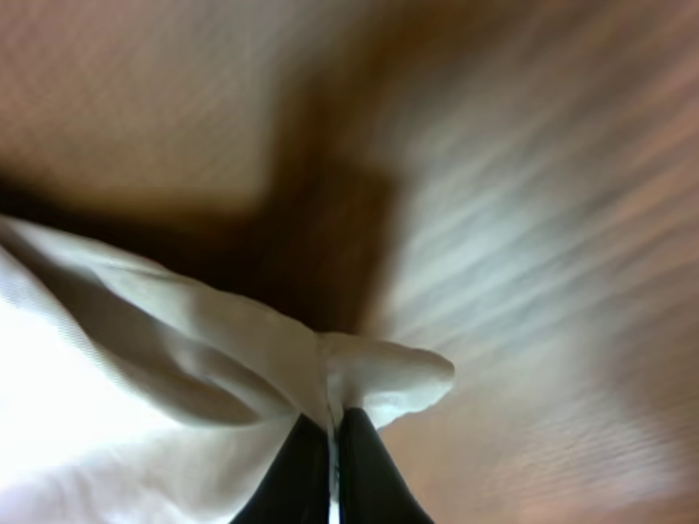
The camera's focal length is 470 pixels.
Question: From this vantage point, how far off is point (591, 137) (cm)?
Answer: around 10.3 centimeters

Question: From this vantage point, how far off is point (602, 152) (cm)?
Answer: around 10.5 centimeters

Question: From this vantage point, how far off is point (425, 344) (cm)?
Answer: around 13.8 centimeters

Question: From this vantage point, how far off is point (457, 143) (cm)?
Answer: around 10.6 centimeters

Question: From this vantage point, how far off is point (300, 176) (cm)?
Answer: around 11.4 centimeters

Question: From this vantage point, how far off is point (424, 120) (cm)?
Answer: around 10.4 centimeters

Question: Give the depth of point (163, 128) relative to the camera. (in cm)
Answer: around 11.0 centimeters

Question: Between point (424, 120) and point (602, 152), how far is it (cm)?
Answer: around 4.0 centimeters

